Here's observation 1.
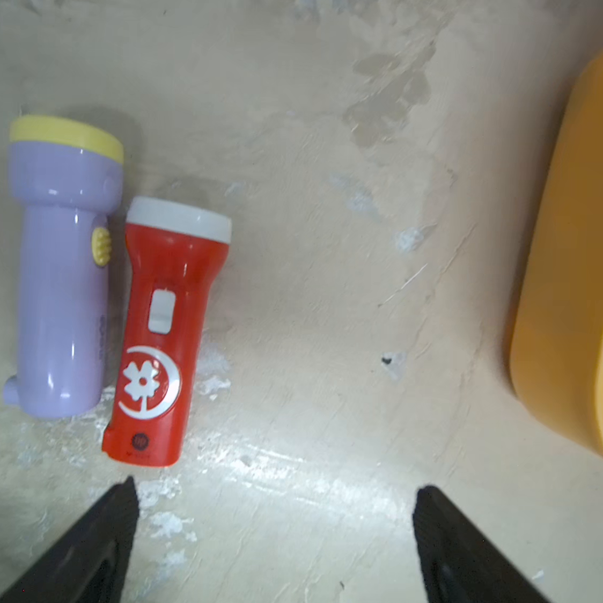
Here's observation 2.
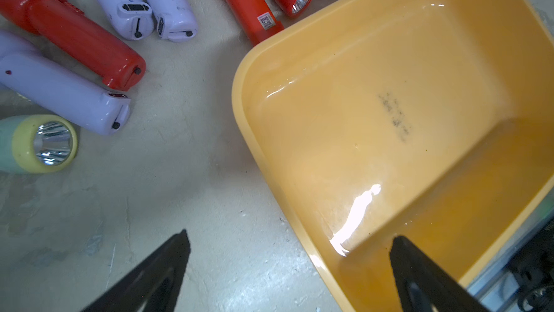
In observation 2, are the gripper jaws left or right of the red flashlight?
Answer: right
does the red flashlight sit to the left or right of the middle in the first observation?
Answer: left
